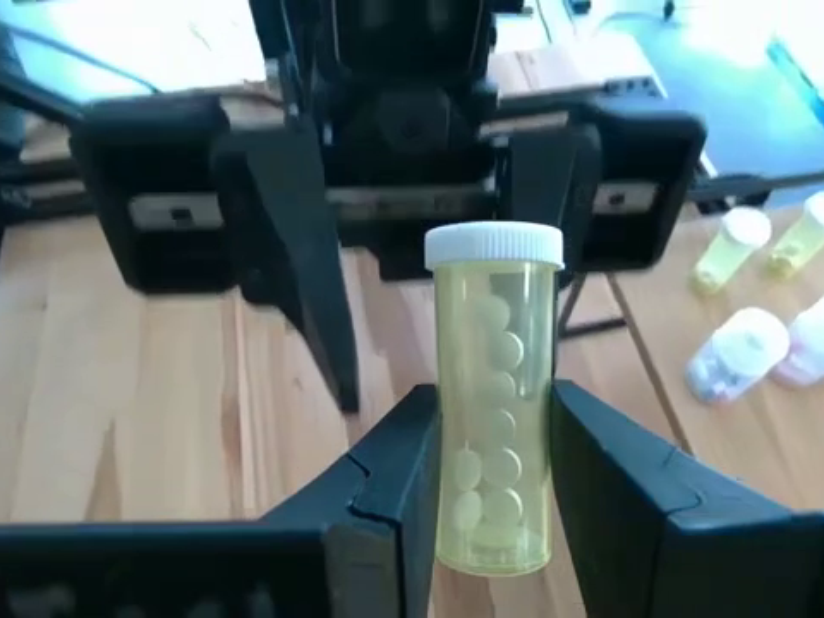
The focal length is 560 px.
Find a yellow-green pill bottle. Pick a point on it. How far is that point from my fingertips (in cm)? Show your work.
Where the fingertips would meet: at (499, 403), depth ~ 10.9 cm
Yellow-green pill bottle: at (490, 421), depth ~ 10.0 cm
Ahead = object depth - fingertip depth = 10.0 - 10.9 = -0.9 cm
Right of the fingertips ~ -0.3 cm
Down from the fingertips ~ 0.2 cm
Straight-line distance = sqrt(ahead**2 + right**2 + down**2) = sqrt((-0.9)**2 + (-0.3)**2 + 0.2**2) = 1.0 cm
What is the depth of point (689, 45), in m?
2.207
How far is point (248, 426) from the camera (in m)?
0.468
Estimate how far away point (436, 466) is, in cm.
8.9
